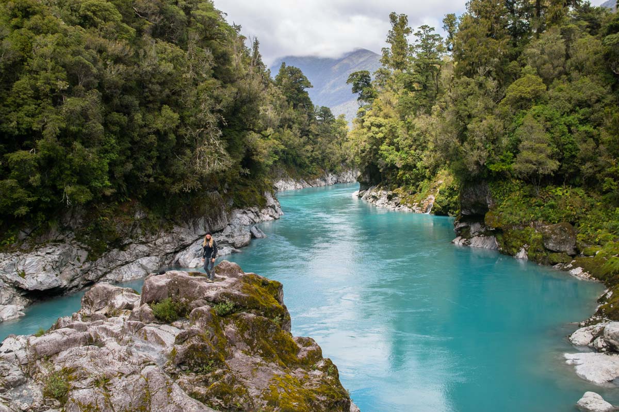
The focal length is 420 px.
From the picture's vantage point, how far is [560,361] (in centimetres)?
1355

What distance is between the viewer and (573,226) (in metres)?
24.6

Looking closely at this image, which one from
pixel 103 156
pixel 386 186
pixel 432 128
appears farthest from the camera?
pixel 386 186

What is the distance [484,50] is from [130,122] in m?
25.8

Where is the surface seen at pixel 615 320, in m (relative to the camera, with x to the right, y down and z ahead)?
(10.66, 3.99, 14.64)

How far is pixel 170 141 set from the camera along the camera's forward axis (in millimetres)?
25938

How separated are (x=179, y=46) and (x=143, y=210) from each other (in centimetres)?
1499

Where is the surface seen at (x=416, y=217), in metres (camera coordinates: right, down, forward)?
(11.59, 1.29, 45.66)

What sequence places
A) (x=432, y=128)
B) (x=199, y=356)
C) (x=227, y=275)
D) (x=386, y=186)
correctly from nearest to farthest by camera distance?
(x=199, y=356) → (x=227, y=275) → (x=432, y=128) → (x=386, y=186)

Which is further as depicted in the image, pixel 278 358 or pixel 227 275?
pixel 227 275

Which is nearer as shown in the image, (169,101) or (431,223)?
(169,101)

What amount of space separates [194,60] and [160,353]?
2749 centimetres

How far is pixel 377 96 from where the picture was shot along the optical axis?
6794 cm

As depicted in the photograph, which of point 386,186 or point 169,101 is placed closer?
point 169,101

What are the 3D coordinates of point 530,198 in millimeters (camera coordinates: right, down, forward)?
(14244, -500, 27109)

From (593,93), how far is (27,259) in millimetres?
31925

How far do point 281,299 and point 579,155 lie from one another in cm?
2177

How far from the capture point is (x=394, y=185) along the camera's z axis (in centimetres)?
5938

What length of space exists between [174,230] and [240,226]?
731cm

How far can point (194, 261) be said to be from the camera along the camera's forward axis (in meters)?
26.6

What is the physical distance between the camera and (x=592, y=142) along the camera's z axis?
2448cm

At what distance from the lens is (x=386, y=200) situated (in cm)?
5809

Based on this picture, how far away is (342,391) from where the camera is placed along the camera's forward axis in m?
9.22
